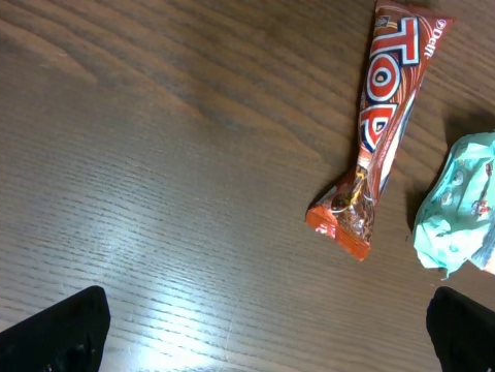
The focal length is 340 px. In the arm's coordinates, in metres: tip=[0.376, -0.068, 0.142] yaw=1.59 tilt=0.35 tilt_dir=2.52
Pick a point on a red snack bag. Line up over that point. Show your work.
Red snack bag: at (410, 29)
Going straight down, the gripper lands at: (222, 198)
Offset right in the picture ≈ 0.115 m
Offset up in the picture ≈ 0.112 m
Picture right, in the arm's axes = (cos(yaw), sin(yaw)) = (cos(1.59), sin(1.59)) = (-0.019, 1.000)
Picture up, in the arm's axes = (-sin(yaw), cos(yaw)) = (-1.000, -0.019)
Move = offset right × picture right + offset up × picture up = 0.115 × (-0.019, 1.000) + 0.112 × (-1.000, -0.019) = (-0.114, 0.113) m
Goal = tip + move = (0.376, -0.068) + (-0.114, 0.113) = (0.262, 0.045) m
Distance to move = √((-0.114)² + 0.113²) = 0.161 m
Lined up to begin with (within 0.02 m)? 0.161 ≥ 0.02, so no
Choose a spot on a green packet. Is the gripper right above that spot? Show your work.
Green packet: at (456, 215)
Going straight down, the gripper lands at: (222, 198)
Offset right in the picture ≈ 0.164 m
Offset up in the picture ≈ -0.010 m
Picture right, in the arm's axes = (cos(yaw), sin(yaw)) = (cos(1.59), sin(1.59)) = (-0.019, 1.000)
Picture up, in the arm's axes = (-sin(yaw), cos(yaw)) = (-1.000, -0.019)
Move = offset right × picture right + offset up × picture up = 0.164 × (-0.019, 1.000) + (-0.010) × (-1.000, -0.019) = (0.007, 0.164) m
Goal = tip + move = (0.376, -0.068) + (0.007, 0.164) = (0.383, 0.096) m
Distance to move = √(0.007² + 0.164²) = 0.164 m
Lined up (within 0.02 m)? 0.164 ≥ 0.02, so no
